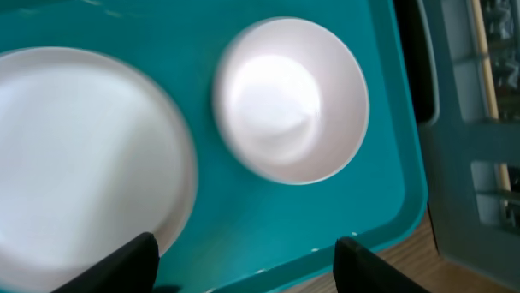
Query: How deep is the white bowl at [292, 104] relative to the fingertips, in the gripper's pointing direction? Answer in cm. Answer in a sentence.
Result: Looking down the gripper's axis, the fingertips are behind the white bowl at [292, 104] by 16.8 cm.
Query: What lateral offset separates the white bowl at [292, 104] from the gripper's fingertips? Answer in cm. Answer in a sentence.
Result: With respect to the gripper tips, the lateral displacement of the white bowl at [292, 104] is 4.1 cm to the right.
